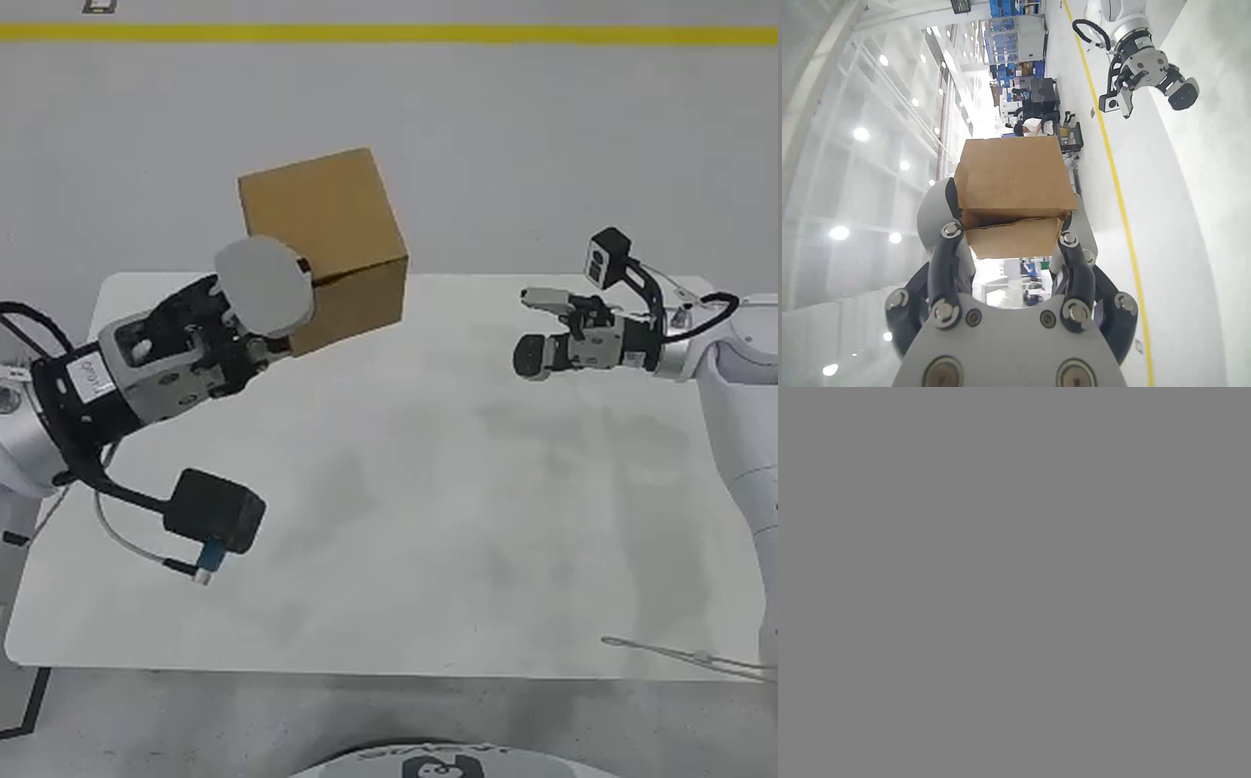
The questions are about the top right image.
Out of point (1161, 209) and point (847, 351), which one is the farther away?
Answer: Looks like point (847, 351).
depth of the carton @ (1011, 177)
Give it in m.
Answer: It's 0.12 m away.
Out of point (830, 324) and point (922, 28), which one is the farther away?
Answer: Farther: point (922, 28)
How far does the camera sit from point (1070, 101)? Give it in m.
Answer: Its depth is about 3.49 m.
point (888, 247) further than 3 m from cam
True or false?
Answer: true
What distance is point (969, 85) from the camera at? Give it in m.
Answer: Roughly 7.74 m from the viewpoint.
